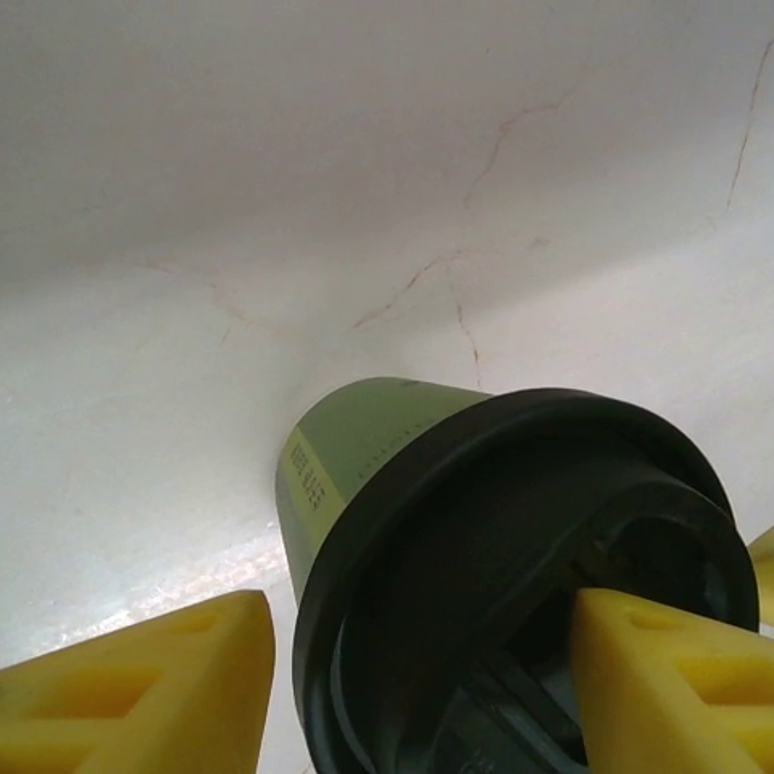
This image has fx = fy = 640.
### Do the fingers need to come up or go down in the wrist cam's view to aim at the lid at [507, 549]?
up

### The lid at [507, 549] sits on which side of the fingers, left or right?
right

